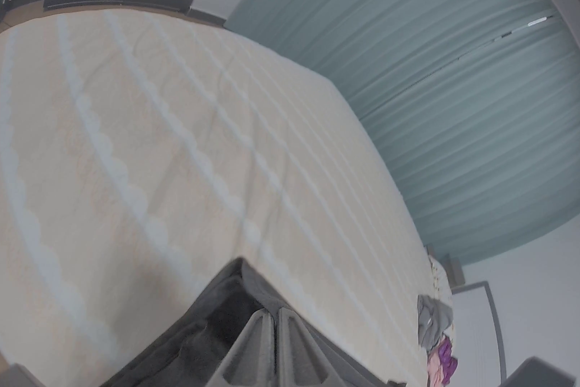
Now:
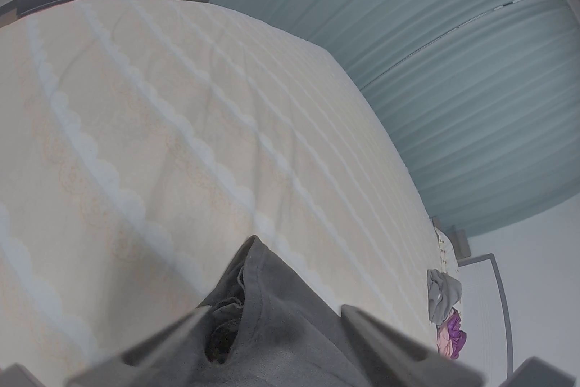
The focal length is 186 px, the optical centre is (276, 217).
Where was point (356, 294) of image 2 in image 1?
[338, 308]
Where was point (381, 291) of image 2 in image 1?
[366, 310]
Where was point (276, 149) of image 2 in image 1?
[269, 167]
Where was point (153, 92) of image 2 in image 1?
[165, 106]
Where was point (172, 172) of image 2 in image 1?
[175, 177]
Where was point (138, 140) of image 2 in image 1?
[149, 146]
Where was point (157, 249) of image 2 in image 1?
[154, 239]
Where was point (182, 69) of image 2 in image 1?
[192, 89]
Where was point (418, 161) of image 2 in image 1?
[414, 190]
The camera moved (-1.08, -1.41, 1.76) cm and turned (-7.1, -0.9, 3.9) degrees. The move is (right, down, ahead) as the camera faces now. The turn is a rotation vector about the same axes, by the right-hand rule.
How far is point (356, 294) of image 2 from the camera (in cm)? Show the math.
In image 1: (338, 308)
Lens distortion: too large to triangulate
Estimated depth ≈ 23.4 cm
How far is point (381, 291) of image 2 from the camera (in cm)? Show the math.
In image 1: (366, 310)
Lens distortion: too large to triangulate
Estimated depth ≈ 28.6 cm
